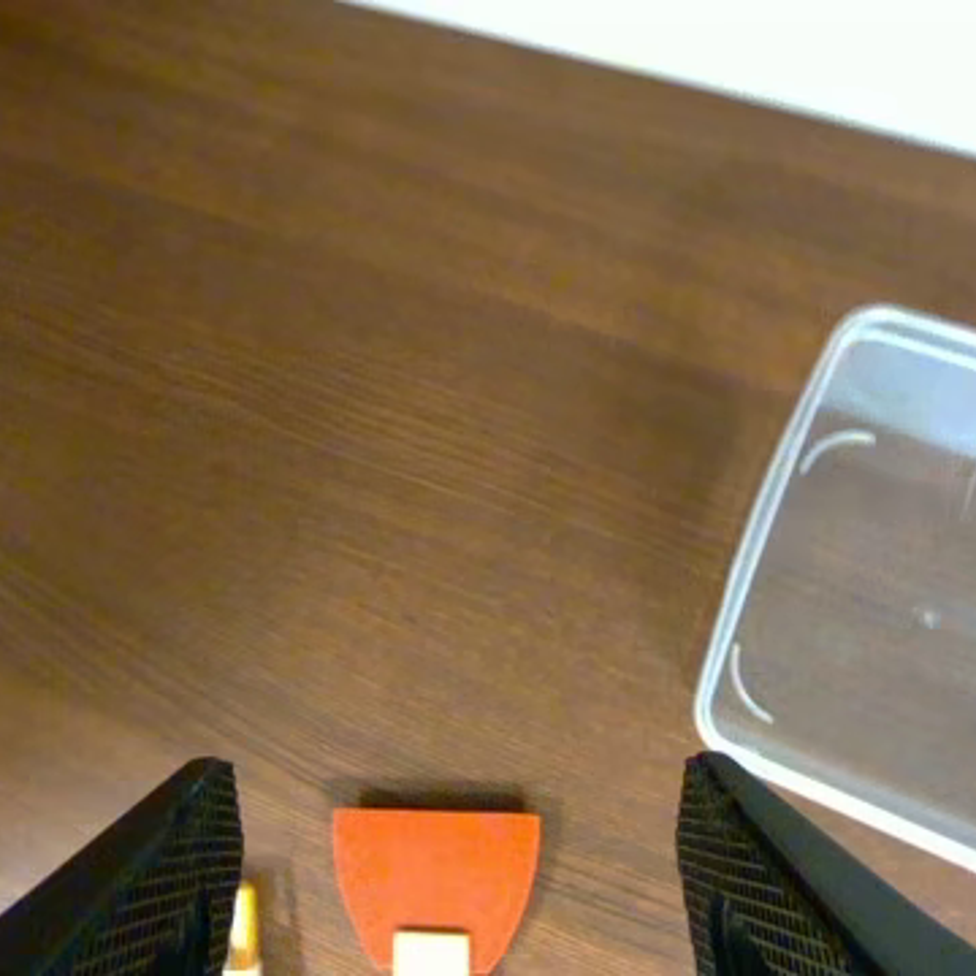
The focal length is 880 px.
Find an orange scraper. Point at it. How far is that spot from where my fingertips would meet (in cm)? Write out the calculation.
Where the fingertips would meet: at (458, 801), depth: about 9.5 cm
Orange scraper: at (437, 863), depth: about 40.9 cm
Ahead = object depth - fingertip depth = 40.9 - 9.5 = 31.4 cm
Right of the fingertips: about -1.3 cm
Down from the fingertips: about 14.0 cm
Distance = sqrt(ahead^2 + right^2 + down^2) = sqrt(31.4^2 + (-1.3)^2 + 14.0^2) = 34.4 cm
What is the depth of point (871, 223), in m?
0.45
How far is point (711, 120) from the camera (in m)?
0.47
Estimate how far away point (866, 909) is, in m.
0.06
